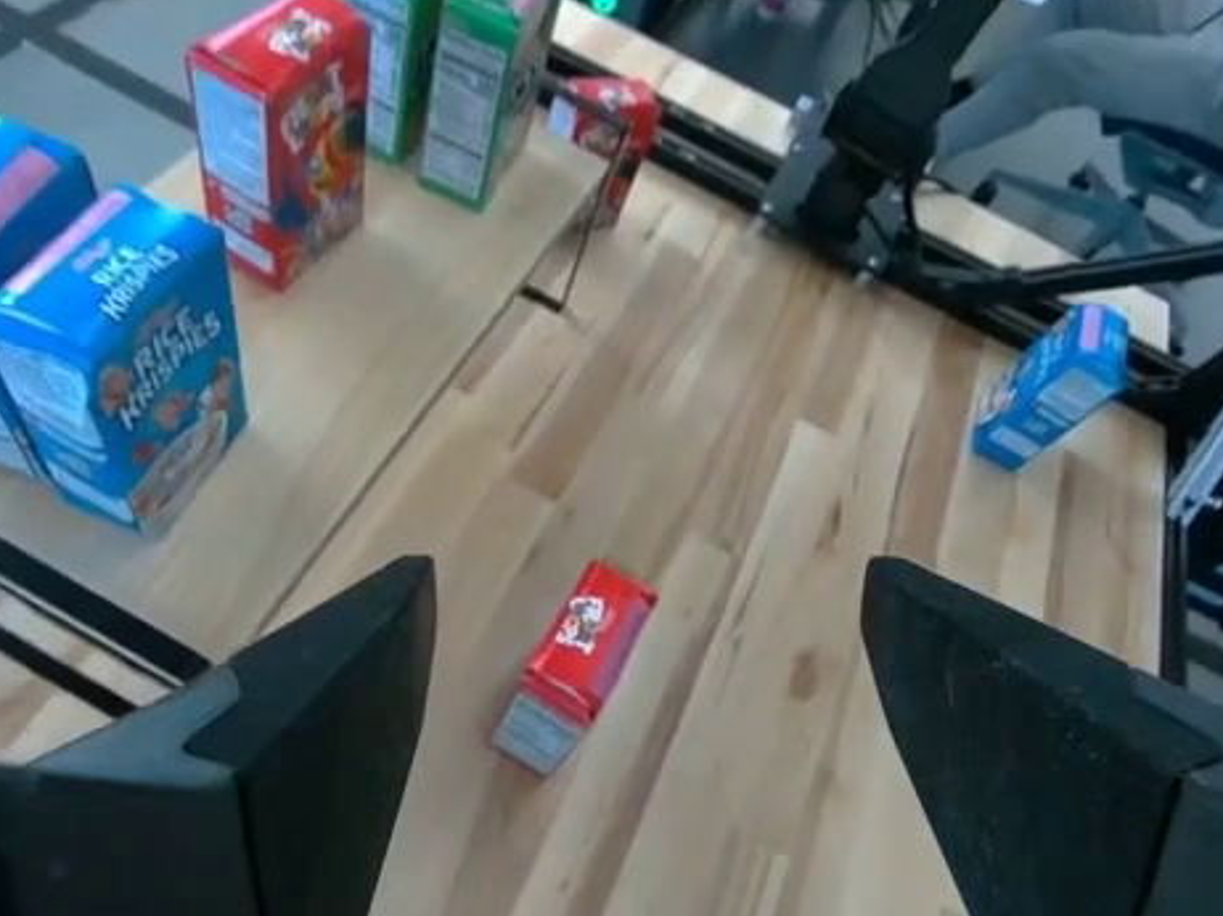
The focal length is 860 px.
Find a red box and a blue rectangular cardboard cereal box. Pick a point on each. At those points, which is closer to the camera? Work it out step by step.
Red box: pixel (279, 75), depth ≈ 34.7 cm
Blue rectangular cardboard cereal box: pixel (109, 321), depth ≈ 26.7 cm
Depths: 26.7 < 34.7
Answer: blue rectangular cardboard cereal box
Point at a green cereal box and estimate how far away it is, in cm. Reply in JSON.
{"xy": [498, 67], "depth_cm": 42.7}
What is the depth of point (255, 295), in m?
0.434
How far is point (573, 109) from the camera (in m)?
0.607
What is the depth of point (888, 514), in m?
0.650
